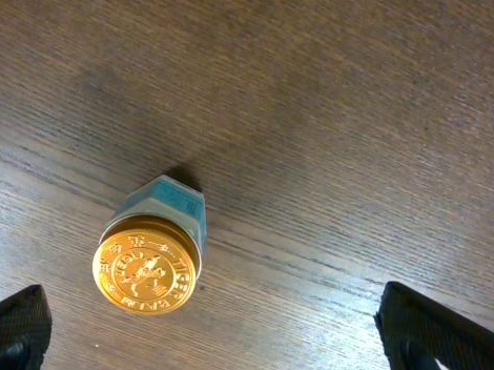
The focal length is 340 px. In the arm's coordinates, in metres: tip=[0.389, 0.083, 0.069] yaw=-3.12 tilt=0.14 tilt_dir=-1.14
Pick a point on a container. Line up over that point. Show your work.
Container: at (147, 260)
Spot straight below the gripper: (224, 198)
Gap right in the picture ≈ -0.026 m
Gap up in the picture ≈ -0.003 m
Picture right, in the arm's axes = (cos(yaw), sin(yaw)) = (cos(-3.12), sin(-3.12)) = (-1.000, -0.022)
Picture up, in the arm's axes = (-sin(yaw), cos(yaw)) = (0.022, -1.000)
Move = gap right × picture right + gap up × picture up = -0.026 × (-1.000, -0.022) + (-0.003) × (0.022, -1.000) = (0.026, 0.004) m
Target = tip + move = (0.389, 0.083) + (0.026, 0.004) = (0.415, 0.087) m
Distance to move = √(0.026² + 0.004²) = 0.026 m
Lined up to begin with (within 0.02 m)? 0.026 ≥ 0.02, so no
